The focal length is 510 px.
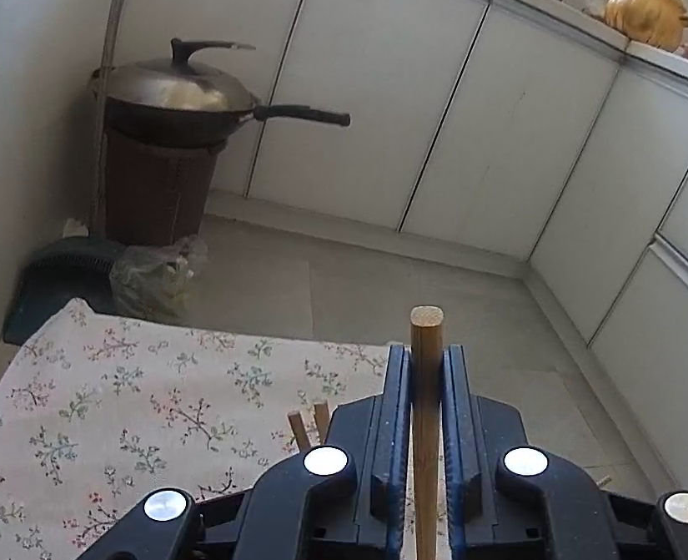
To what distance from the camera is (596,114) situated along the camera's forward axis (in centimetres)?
119.2

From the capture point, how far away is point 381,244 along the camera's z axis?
4.566ft

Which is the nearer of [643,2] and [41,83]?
[41,83]

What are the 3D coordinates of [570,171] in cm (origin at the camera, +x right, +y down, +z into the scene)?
(61.7, -29.4, 128.8)

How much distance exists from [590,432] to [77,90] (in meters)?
1.29

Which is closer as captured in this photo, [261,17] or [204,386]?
[204,386]

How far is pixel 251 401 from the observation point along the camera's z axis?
505 millimetres

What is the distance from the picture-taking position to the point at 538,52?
3.586ft

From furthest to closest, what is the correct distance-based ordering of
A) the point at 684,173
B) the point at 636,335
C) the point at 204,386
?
the point at 636,335 > the point at 684,173 > the point at 204,386

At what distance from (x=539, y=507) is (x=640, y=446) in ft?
3.60

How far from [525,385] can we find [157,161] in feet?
2.96

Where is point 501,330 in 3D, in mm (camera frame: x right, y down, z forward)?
(396, 133, 1259)

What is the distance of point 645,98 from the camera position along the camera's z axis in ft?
3.34

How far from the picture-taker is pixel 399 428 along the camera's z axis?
0.300ft

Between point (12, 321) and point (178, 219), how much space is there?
15.44 inches

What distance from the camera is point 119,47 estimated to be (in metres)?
1.01

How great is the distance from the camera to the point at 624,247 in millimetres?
1052

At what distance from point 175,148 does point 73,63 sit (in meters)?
0.28

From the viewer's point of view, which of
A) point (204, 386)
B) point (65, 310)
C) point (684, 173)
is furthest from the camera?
point (684, 173)

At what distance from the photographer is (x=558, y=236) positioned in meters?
1.31

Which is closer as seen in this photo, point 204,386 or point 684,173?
point 204,386

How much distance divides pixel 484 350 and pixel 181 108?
2.763 ft

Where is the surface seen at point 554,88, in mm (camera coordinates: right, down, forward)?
(521, -481, 1148)
